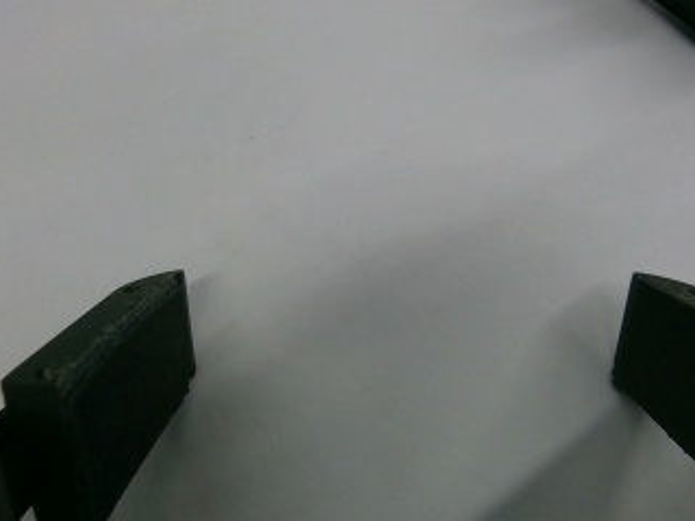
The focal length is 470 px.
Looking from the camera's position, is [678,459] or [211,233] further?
[211,233]

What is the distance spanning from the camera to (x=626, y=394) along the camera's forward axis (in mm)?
95

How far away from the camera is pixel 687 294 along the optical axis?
7.1cm

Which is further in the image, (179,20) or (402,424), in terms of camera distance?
(179,20)

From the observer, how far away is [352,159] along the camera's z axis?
0.128 meters

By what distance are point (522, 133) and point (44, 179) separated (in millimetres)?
132

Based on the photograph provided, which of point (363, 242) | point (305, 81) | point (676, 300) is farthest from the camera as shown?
point (305, 81)

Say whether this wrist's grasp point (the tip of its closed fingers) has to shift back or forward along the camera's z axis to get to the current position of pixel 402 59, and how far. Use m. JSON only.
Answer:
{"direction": "forward", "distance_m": 0.032}

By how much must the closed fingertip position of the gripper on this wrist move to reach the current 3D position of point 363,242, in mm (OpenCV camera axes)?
(-9, -12, 3)

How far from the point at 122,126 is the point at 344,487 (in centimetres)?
11.4

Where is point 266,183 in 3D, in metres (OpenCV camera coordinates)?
(-0.021, -0.020, 0.126)

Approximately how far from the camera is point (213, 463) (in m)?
0.095

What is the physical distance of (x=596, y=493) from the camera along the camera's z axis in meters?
0.089

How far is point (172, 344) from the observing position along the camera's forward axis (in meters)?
0.082

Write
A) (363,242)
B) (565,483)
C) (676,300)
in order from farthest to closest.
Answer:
(363,242), (565,483), (676,300)

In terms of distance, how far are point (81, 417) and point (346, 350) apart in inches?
2.21

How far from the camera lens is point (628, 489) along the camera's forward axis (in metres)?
0.087

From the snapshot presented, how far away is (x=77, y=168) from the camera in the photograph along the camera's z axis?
0.431 feet

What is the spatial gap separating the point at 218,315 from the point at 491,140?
86 millimetres

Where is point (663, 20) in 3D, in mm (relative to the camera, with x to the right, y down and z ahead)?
(102, -78, 148)

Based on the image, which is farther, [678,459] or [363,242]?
[363,242]

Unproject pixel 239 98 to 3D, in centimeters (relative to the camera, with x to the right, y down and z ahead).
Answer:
(-3.2, -4.8, 14.0)

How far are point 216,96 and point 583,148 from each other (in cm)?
10.6

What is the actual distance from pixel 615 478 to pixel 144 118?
0.147 metres

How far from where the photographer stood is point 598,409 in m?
0.096

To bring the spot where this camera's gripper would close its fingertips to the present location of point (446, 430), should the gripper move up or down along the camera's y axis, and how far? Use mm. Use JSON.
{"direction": "down", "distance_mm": 27}

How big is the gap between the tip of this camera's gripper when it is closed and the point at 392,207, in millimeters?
23
